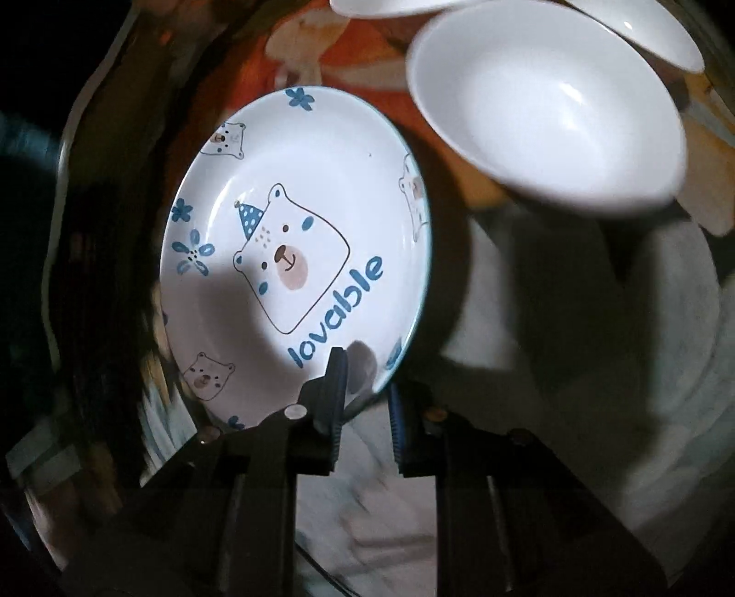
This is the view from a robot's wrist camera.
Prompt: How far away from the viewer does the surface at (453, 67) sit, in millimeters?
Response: 96 millimeters

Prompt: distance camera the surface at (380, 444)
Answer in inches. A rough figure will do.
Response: 6 inches

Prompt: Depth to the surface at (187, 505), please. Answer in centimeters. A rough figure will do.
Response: 4 centimeters

